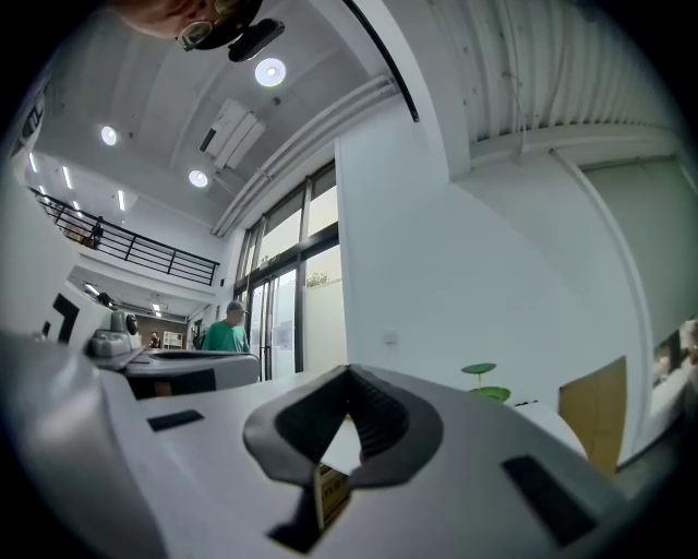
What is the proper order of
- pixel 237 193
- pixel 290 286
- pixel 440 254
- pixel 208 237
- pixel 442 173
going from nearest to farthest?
pixel 440 254
pixel 442 173
pixel 290 286
pixel 237 193
pixel 208 237

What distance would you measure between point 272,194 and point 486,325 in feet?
14.93

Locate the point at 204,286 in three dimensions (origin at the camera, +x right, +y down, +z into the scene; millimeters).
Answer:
(-4030, 124, 3680)

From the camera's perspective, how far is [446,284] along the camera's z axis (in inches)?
40.65

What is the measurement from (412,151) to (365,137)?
1.04 metres

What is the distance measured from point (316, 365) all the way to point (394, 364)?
1.11m

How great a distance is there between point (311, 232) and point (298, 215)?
2.324ft

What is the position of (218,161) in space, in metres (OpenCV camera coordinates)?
(-3.153, -2.897, 2.779)

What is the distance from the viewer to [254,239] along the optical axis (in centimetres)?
390.5

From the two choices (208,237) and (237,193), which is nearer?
(237,193)

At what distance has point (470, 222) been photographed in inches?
40.50

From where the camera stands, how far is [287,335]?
2.20 meters

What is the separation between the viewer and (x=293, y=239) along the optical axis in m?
2.79

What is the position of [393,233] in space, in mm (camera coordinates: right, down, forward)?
(367, -421, 1362)

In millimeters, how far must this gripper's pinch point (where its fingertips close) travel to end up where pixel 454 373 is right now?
1124

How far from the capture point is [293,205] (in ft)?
10.62

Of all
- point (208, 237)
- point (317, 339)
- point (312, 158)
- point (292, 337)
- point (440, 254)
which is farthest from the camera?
point (208, 237)

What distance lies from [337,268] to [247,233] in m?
3.88

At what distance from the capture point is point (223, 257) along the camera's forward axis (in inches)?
164.21

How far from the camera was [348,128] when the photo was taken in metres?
2.45

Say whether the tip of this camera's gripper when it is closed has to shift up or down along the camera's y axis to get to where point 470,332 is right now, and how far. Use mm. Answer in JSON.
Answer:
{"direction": "down", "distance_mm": 261}

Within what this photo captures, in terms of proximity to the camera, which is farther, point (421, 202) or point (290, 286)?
point (290, 286)

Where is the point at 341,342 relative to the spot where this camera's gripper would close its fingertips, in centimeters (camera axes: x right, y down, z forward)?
(-8.6, 59.8, 161.6)

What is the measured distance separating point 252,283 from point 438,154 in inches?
143.25

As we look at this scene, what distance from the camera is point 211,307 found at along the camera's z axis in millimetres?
3819

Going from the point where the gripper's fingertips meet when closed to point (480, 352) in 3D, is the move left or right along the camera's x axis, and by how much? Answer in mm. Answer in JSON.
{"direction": "right", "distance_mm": 799}

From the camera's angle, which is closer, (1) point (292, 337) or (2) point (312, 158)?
(1) point (292, 337)
